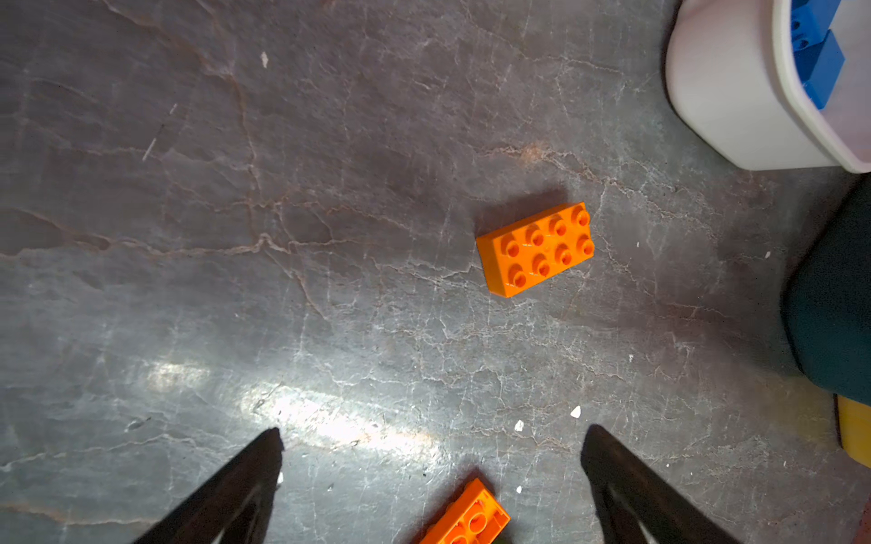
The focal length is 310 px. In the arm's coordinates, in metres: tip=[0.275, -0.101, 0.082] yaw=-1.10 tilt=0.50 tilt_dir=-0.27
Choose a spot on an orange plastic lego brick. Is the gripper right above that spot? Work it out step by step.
Orange plastic lego brick: at (542, 244)
Spot straight below the gripper: (380, 356)
Offset right in the picture ≈ 0.084 m
Offset up in the picture ≈ 0.056 m
Picture right, in the arm's axes = (cos(yaw), sin(yaw)) = (cos(-1.10), sin(-1.10)) = (0.454, -0.891)
Picture up, in the arm's axes = (-sin(yaw), cos(yaw)) = (0.891, 0.454)
Move = offset right * picture right + offset up * picture up = 0.084 * (0.454, -0.891) + 0.056 * (0.891, 0.454) = (0.088, -0.049) m
Target = tip + move = (0.275, -0.101) + (0.088, -0.049) = (0.363, -0.150) m
Distance to move = sqrt(0.088^2 + (-0.049)^2) = 0.101 m
Lined up (within 0.02 m)? 0.101 >= 0.02, so no
